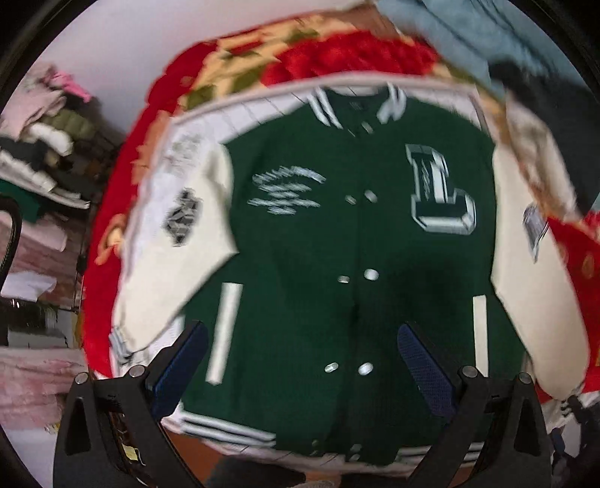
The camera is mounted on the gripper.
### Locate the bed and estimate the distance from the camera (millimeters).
x=112, y=232, 460 millimetres

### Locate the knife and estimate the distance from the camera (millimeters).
This image doesn't seem to have a knife in it.

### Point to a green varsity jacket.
x=337, y=262

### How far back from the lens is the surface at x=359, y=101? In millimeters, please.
It's 363 millimetres away.

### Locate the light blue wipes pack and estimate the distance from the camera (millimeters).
I can't answer that: there isn't a light blue wipes pack in the photo.

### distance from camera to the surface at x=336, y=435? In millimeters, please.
Looks like 246 millimetres.

